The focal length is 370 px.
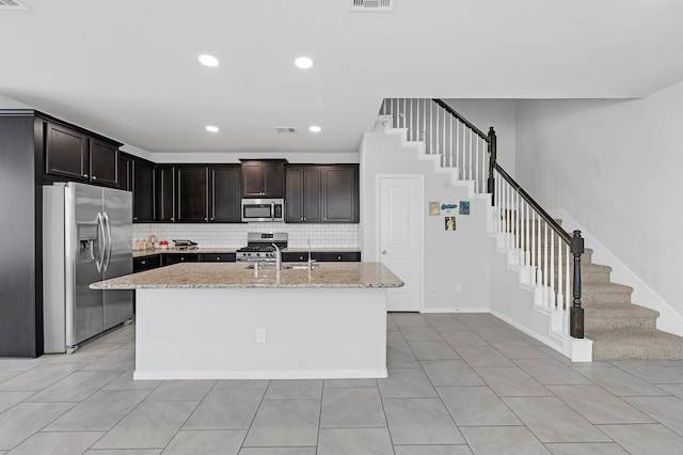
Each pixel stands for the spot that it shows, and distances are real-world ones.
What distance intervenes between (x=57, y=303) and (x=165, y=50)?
9.57 feet

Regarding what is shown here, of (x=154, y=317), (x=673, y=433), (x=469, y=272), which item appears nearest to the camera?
(x=673, y=433)

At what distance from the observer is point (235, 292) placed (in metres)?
3.30

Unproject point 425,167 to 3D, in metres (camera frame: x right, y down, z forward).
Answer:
(1.28, -0.92, 5.66)

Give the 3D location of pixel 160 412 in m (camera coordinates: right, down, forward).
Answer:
(-1.32, 1.35, 2.70)

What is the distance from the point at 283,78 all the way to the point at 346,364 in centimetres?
270

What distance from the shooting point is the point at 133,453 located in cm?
221

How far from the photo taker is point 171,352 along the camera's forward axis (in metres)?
3.30

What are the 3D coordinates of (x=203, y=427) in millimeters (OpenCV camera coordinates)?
(-929, 1345, 2490)

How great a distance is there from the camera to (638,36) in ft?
9.11

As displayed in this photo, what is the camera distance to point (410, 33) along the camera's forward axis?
2.65 meters

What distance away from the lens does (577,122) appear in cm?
509

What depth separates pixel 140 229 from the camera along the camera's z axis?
6.60 meters

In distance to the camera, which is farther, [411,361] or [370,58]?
[411,361]

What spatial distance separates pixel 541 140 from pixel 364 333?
4492mm

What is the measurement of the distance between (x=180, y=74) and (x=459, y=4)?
243 centimetres

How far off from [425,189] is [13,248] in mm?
5053

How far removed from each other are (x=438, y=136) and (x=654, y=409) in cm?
423

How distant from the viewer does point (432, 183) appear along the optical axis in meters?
5.66

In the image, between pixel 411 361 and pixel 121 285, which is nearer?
pixel 121 285

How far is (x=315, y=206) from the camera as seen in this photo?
6.63 meters

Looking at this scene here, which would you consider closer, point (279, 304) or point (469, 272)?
point (279, 304)

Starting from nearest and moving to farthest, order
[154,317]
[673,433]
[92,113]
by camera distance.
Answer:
[673,433] < [154,317] < [92,113]
